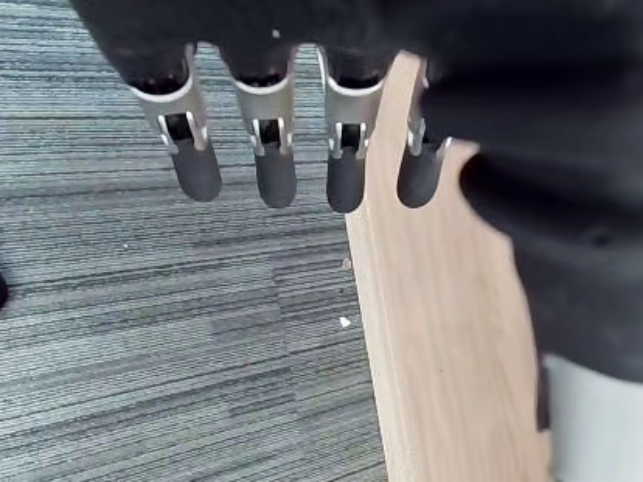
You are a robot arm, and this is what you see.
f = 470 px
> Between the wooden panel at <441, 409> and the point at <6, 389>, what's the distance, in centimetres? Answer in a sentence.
The estimated distance from the point at <6, 389> to the wooden panel at <441, 409> is 51.6 cm.
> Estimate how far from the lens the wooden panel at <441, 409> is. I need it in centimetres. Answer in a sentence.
The camera is separated from the wooden panel at <441, 409> by 62.2 cm.
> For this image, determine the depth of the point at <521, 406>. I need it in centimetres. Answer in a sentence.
Relative to the camera, the point at <521, 406> sits at a depth of 66.6 cm.
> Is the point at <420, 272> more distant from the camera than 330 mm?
Yes.
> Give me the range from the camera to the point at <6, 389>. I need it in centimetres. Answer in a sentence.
Seen from the camera, the point at <6, 389> lies at a depth of 49.3 cm.
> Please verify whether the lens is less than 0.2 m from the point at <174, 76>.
Yes.
